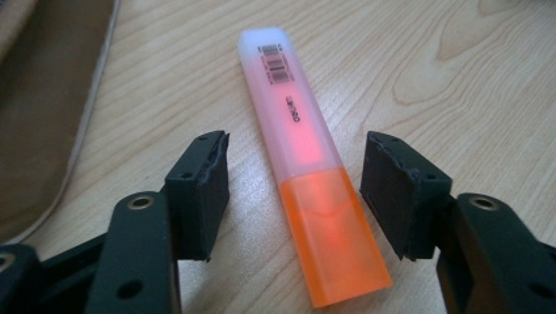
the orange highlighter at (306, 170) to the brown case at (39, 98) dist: 3.8 inches
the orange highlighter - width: 1.0 inches
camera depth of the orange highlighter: 3.9 inches
